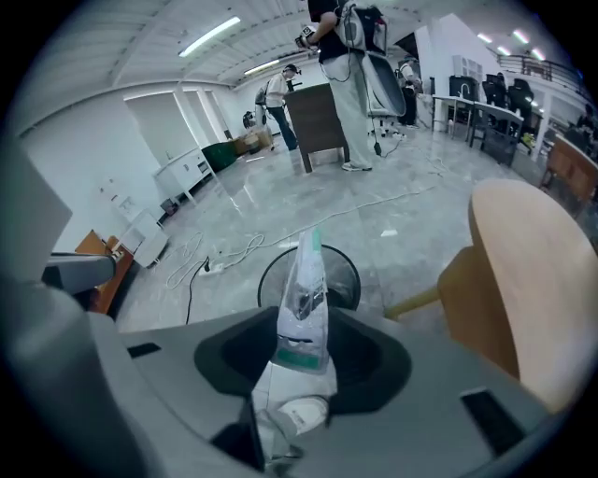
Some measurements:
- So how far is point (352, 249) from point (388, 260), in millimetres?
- It's about 166 mm.
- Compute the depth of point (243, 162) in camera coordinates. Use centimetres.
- Point (243, 162) sits about 262.3 cm away.
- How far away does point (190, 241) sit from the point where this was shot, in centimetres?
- That's 109.9 cm.
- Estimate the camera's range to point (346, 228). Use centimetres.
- Close to 73.3 cm.
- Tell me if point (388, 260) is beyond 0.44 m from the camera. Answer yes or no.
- Yes
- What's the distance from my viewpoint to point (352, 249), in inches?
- Point (352, 249) sits about 25.1 in away.
